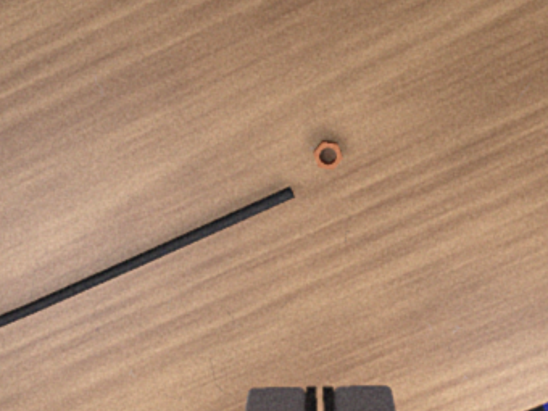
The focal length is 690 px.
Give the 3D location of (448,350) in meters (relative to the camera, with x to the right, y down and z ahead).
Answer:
(0.094, 0.078, 0.369)

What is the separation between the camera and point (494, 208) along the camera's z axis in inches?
13.63

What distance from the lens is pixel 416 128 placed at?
0.34 meters

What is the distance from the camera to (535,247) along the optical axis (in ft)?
1.15

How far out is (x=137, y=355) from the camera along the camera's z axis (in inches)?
14.97

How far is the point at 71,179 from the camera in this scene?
0.35m

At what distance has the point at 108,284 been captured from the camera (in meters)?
0.37

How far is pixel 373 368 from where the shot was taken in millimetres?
375

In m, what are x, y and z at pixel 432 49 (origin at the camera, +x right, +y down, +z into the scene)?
(0.076, -0.075, 0.326)

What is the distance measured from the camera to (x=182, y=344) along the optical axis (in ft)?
1.24

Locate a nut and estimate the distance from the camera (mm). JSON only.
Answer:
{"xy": [327, 163], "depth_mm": 341}

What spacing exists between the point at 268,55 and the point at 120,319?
0.527 feet
